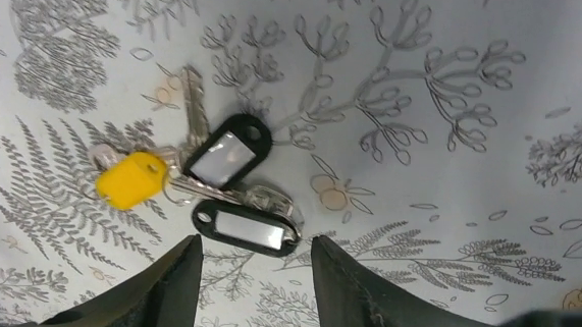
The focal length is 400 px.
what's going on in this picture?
a gripper is held over a bunch of keys with black and yellow parts, lying on a pale surface printed with dark plant drawings.

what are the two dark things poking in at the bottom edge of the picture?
the gripper's fingers

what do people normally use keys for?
they're used to lock and unlock things like doors.

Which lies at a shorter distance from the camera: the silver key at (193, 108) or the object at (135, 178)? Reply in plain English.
Should be the silver key.

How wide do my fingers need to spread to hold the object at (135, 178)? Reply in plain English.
About 0.9in, judging by the image.

